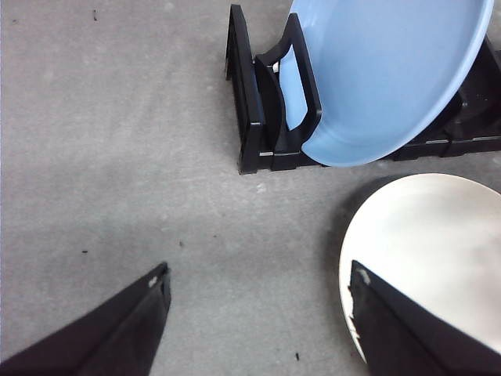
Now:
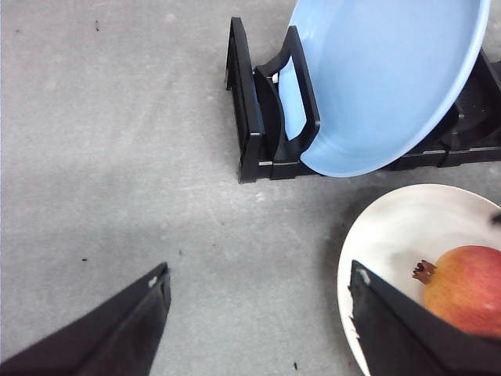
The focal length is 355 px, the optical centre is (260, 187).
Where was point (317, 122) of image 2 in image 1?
[318, 111]
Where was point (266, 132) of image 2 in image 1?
[267, 122]
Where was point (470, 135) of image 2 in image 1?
[473, 125]
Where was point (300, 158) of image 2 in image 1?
[301, 148]
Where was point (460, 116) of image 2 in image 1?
[464, 104]
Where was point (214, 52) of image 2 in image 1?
[214, 41]
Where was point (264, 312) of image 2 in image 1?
[265, 303]
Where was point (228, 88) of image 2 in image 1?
[227, 78]
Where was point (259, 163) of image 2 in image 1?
[260, 153]
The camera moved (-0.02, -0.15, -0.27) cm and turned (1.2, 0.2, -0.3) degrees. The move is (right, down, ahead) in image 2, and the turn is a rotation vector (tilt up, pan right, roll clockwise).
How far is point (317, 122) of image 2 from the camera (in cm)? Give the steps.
Same point in image 1: (318, 111)
Lens distortion: small
With the camera's turn undone = (318, 111) rotated by (-1.2, -0.2, 0.3) degrees = (317, 119)
Shift in y = 119 - 122 = -3 px, too small to triangulate
Depth: about 27.9 cm
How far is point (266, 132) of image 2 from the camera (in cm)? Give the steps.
Same point in image 1: (267, 122)
Lens distortion: small
With the camera's turn undone = (267, 122) rotated by (-1.2, -0.2, 0.3) degrees = (266, 130)
Shift in y = 130 - 132 = -2 px, too small to triangulate
Depth: about 33.7 cm
